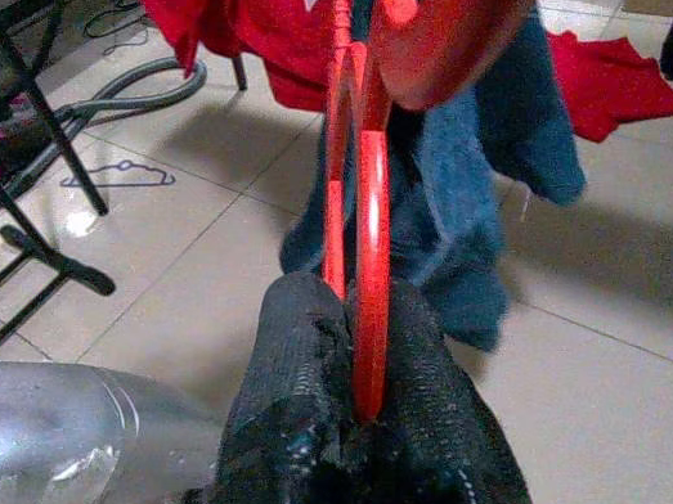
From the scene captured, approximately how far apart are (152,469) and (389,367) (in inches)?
13.02

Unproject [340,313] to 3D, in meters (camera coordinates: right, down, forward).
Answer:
(0.000, 0.009, 0.077)

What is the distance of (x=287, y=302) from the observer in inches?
3.08

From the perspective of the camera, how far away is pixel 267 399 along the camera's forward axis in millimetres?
60

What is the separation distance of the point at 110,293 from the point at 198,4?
2.320 ft

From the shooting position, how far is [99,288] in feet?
3.435

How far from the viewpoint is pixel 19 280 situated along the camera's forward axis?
112.2 cm

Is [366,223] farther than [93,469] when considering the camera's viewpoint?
No

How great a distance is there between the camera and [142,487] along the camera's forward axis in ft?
1.114

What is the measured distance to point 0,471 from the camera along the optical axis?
0.278 m

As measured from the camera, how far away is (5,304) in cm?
108.3

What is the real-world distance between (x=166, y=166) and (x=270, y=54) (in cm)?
90.0

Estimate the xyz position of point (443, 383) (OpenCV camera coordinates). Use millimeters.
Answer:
(13, 16, 64)

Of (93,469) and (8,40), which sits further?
(8,40)

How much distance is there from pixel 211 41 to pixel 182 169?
0.749 metres

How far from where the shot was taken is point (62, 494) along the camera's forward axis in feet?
1.024

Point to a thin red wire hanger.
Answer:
(371,252)

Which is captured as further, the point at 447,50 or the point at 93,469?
the point at 93,469
